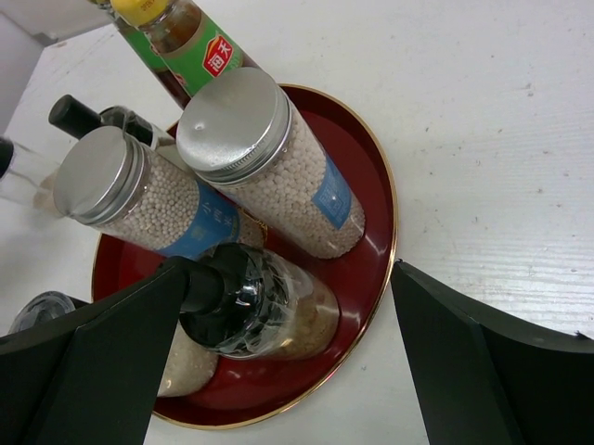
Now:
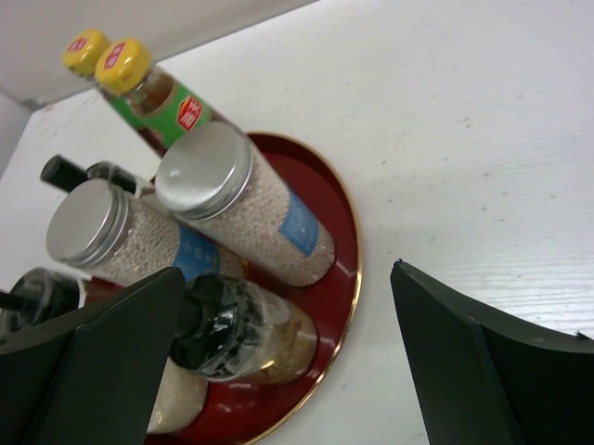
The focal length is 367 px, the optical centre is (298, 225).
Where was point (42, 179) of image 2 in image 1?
[51, 121]
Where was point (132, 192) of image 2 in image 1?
[148, 143]
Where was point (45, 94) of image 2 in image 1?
[57, 28]
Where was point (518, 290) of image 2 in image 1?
[570, 286]
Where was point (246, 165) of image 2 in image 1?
[284, 123]
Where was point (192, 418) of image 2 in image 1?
[202, 384]
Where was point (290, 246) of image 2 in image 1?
[322, 217]
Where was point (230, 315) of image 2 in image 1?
[254, 292]
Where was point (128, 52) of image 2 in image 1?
out of view
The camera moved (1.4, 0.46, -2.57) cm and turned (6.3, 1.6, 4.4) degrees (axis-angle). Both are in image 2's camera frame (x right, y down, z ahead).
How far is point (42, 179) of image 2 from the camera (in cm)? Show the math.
Match in image 1: (51, 121)
Lens distortion: small
Without the rotation = (51, 121) rotated by (-6.3, -1.6, -4.4) degrees = (36, 181)
Parallax in x = 36 - 42 = -6 px, too small to triangulate
Estimated depth ≈ 27.9 cm
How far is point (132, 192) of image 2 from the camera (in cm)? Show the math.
Match in image 1: (148, 143)
Lens distortion: small
Without the rotation = (148, 143) rotated by (-6.3, -1.6, -4.4) degrees = (134, 196)
Parallax in y = 196 - 192 = 4 px, too small to triangulate
Estimated depth ≈ 31.5 cm
